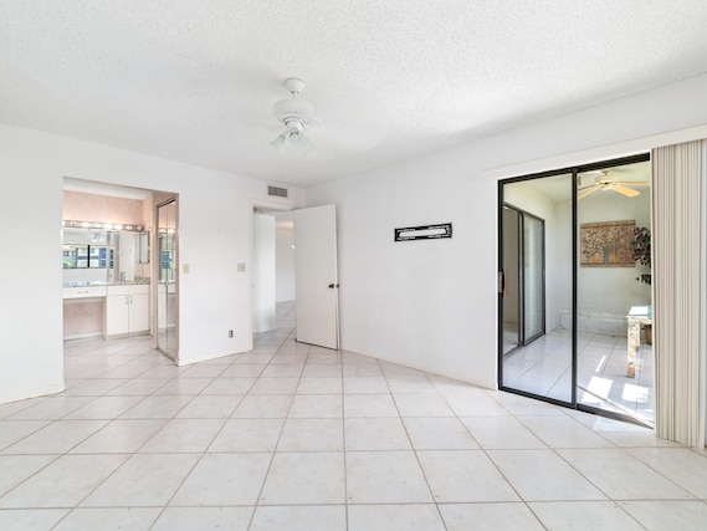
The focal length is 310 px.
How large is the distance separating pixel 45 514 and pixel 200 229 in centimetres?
302

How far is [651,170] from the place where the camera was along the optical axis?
230 cm

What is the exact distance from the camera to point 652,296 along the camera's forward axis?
2.31 m

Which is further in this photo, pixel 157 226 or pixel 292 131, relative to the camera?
pixel 157 226

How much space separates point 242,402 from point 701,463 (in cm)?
324

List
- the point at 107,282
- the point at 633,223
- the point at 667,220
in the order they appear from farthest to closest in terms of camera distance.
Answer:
1. the point at 107,282
2. the point at 633,223
3. the point at 667,220

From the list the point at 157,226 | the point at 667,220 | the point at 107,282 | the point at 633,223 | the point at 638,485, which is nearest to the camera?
the point at 638,485

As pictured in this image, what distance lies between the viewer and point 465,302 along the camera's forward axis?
10.9 ft

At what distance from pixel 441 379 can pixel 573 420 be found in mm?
1183

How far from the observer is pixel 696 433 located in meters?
2.14

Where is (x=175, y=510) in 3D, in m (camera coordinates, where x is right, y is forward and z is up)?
(-0.90, 1.57, -1.24)

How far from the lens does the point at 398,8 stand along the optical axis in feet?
5.12

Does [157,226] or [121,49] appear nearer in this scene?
[121,49]

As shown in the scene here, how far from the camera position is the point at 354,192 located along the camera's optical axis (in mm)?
4423

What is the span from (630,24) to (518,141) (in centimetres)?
126

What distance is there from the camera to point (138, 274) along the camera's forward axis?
5.79 metres

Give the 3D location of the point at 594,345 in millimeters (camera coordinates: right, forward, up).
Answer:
(2337, 3116, -773)

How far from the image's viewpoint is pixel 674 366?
2214 mm

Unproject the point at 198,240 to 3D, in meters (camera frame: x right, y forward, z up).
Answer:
(-1.99, 3.97, 0.32)

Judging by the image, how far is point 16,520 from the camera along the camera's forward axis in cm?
149

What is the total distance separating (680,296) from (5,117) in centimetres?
540

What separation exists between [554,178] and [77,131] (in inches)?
177
